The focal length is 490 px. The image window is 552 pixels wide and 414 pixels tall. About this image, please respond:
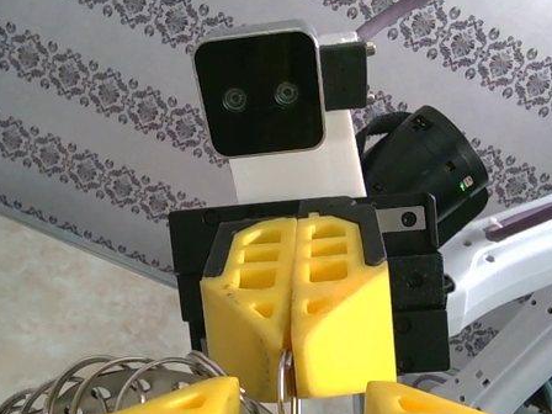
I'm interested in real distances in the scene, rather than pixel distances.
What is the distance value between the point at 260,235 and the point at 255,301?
1.57 inches

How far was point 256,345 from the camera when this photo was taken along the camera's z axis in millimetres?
110

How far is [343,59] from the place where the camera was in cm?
16.8

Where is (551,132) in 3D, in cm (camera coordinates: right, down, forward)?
(39.1, -10.6, 67.0)

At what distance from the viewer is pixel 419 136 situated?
0.25 m

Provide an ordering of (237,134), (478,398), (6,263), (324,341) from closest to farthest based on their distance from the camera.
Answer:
(324,341)
(237,134)
(478,398)
(6,263)

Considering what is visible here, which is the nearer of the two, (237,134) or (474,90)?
(237,134)

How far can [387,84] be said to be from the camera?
66.9 cm

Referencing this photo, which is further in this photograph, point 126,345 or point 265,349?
point 126,345

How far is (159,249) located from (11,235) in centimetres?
21.7

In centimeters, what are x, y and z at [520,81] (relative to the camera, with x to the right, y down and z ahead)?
(33.3, -17.0, 64.8)

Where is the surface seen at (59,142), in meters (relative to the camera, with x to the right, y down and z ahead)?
(-0.328, -0.098, 0.755)

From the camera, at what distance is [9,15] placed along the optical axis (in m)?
0.69

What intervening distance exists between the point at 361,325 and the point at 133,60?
660 millimetres

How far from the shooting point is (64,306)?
610 millimetres

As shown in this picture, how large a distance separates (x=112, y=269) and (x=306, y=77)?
607 millimetres

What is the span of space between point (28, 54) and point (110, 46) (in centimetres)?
12.2

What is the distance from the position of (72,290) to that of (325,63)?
0.57 metres

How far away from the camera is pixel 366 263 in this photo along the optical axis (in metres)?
0.13

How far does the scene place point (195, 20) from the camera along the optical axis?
662 mm

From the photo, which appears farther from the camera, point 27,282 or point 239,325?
point 27,282

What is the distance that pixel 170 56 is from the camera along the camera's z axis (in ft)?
2.25

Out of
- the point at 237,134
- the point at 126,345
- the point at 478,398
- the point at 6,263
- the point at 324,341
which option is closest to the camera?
the point at 324,341
